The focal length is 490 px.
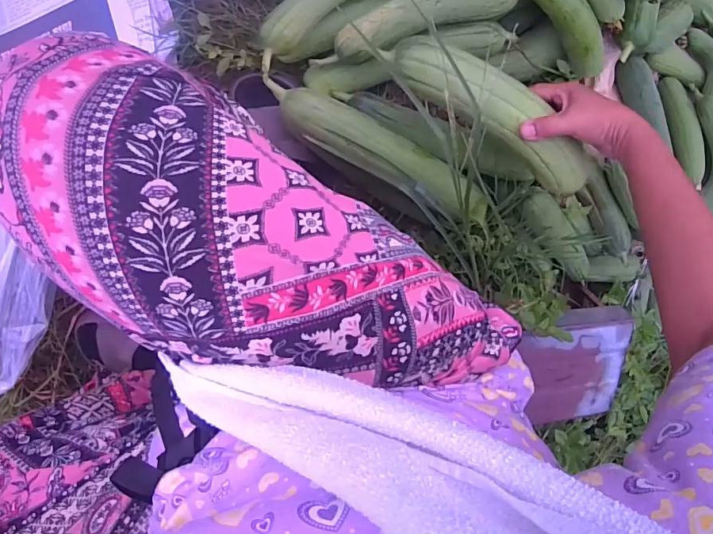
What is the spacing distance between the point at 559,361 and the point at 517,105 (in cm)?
34.3

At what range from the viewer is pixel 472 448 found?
181 mm

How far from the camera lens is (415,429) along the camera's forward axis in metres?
0.200

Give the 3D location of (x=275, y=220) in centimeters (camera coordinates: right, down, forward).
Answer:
(-4.2, -2.4, 25.1)

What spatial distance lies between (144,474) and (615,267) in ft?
2.294

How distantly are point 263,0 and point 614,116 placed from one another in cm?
43.1

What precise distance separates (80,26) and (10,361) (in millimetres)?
462

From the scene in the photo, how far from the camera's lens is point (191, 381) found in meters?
0.282

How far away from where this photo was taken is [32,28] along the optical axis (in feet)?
1.492

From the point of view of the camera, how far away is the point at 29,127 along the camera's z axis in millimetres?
172

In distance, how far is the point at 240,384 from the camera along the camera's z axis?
26.5cm

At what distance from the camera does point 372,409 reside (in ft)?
0.703

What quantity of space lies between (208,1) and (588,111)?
1.456 feet

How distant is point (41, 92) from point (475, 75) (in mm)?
389

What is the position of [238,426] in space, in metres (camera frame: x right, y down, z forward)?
(-0.060, 0.084, 0.239)

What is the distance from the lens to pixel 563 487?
0.505 feet

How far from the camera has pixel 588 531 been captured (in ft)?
0.437

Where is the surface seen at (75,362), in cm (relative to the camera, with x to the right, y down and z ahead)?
(-42.7, 15.4, 65.0)
